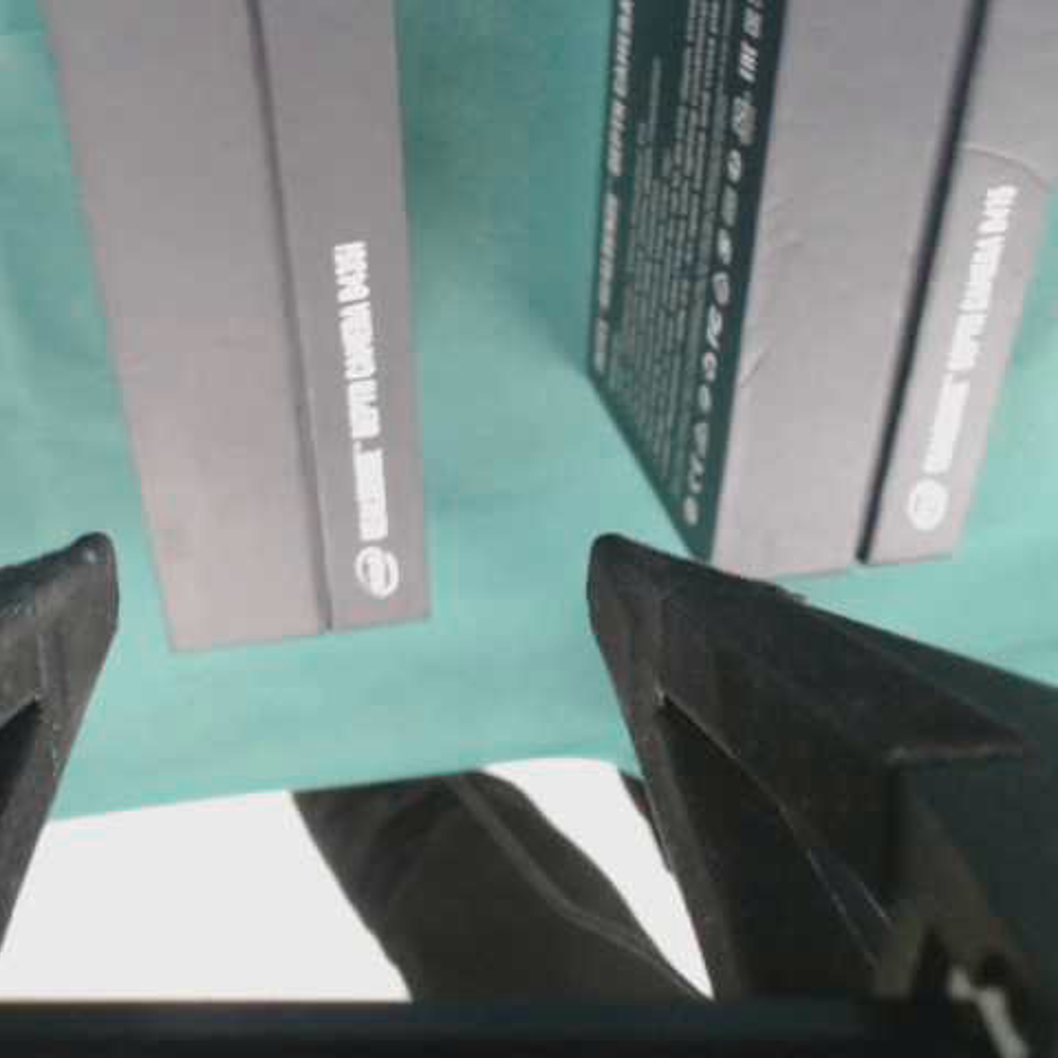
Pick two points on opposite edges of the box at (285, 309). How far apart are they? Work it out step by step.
True size ≈ 5.2 cm
Endpoints: (110, 325), (409, 298)
Size in the image = √((409 − 110)² + (325 − 298)²) = 300 px
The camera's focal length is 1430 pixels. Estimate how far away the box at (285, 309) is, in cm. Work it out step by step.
Depth = focal length × true size ÷ size in the image = 1430 × 5.2 ÷ 300 = 24.8 cm
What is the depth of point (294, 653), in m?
0.41
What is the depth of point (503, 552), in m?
0.40
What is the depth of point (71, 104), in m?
0.22
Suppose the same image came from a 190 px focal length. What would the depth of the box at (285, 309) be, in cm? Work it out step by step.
Depth = focal length × true size ÷ size in the image = 190 × 5.2 ÷ 300 = 3.3 cm
